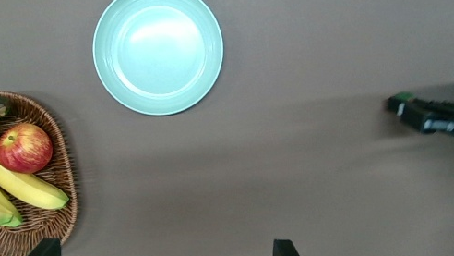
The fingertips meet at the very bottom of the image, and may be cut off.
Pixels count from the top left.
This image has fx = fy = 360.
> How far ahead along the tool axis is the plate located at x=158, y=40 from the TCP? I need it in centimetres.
Roughly 40.9cm
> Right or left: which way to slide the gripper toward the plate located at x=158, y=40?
Left
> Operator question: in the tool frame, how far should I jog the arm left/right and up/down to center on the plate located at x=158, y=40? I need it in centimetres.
4.2cm to the left / 13.8cm up
